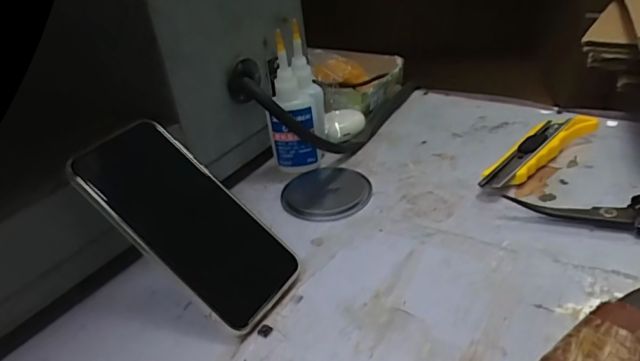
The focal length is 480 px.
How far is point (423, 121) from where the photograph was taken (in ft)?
1.819

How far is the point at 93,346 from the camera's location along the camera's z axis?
0.323 metres

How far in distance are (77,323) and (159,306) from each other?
58mm

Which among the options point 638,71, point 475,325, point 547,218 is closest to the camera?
point 475,325

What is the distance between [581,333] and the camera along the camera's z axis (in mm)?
267

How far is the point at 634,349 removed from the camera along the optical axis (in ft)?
0.840

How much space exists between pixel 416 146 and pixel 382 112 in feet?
0.299

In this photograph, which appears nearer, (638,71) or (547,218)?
(547,218)

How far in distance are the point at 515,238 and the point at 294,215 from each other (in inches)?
7.09

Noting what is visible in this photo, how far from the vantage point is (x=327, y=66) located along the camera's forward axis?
57.7 centimetres

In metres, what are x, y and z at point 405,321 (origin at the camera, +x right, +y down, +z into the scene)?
(0.055, 0.091, 0.309)

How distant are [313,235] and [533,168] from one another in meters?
0.205

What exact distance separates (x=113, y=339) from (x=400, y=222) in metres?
0.230

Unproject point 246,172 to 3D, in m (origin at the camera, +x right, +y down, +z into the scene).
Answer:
(-0.075, -0.008, 0.492)

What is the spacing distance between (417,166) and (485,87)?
1.306 m

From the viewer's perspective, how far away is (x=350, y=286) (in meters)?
0.342

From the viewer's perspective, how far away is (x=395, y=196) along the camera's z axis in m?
0.435

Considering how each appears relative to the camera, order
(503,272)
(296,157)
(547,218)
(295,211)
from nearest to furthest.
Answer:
(503,272) < (547,218) < (295,211) < (296,157)

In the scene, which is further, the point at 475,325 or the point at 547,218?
the point at 547,218

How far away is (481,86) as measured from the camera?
165.1cm

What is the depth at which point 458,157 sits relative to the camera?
0.481m

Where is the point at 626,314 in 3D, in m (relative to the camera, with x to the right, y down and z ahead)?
(0.175, 0.076, 0.275)
